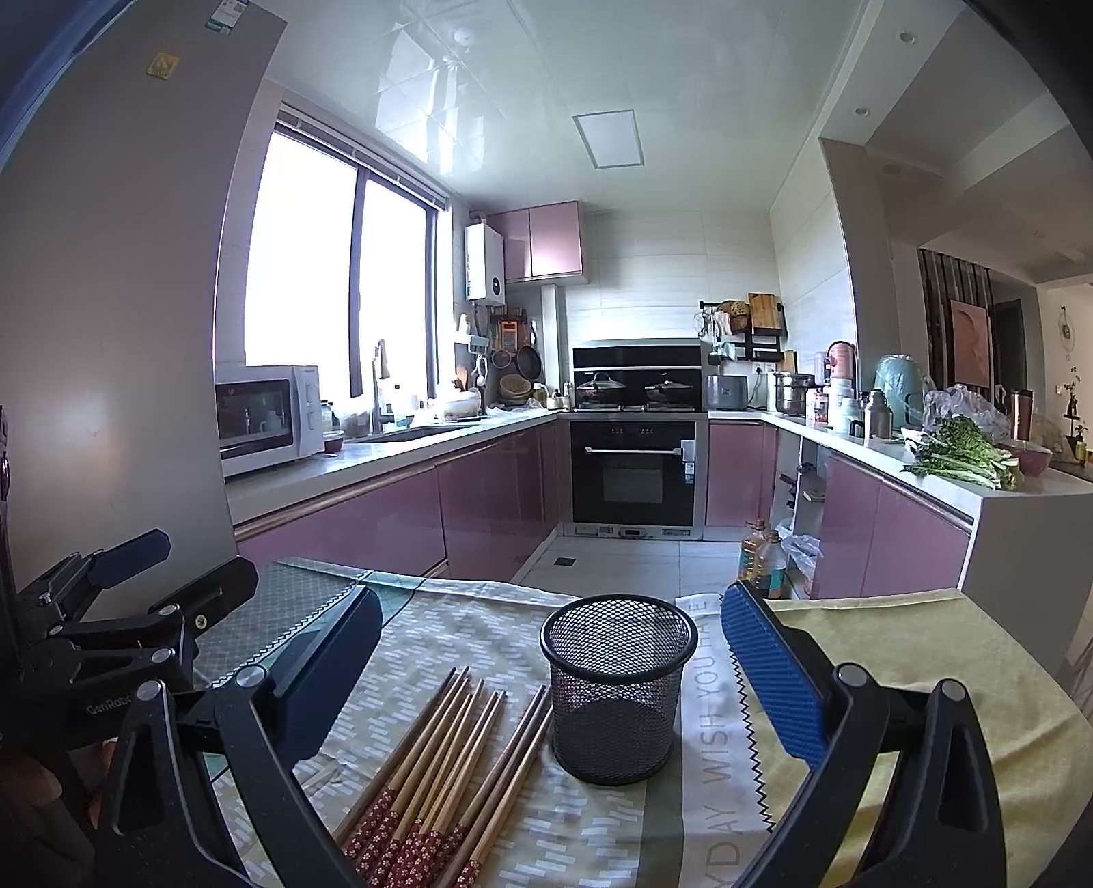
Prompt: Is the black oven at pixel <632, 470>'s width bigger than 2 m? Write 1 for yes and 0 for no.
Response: 0

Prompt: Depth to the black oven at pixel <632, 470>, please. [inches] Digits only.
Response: 99.7

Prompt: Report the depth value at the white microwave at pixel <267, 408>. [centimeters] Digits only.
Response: 86.7

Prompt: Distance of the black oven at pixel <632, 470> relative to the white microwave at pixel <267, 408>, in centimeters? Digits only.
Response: 206.5

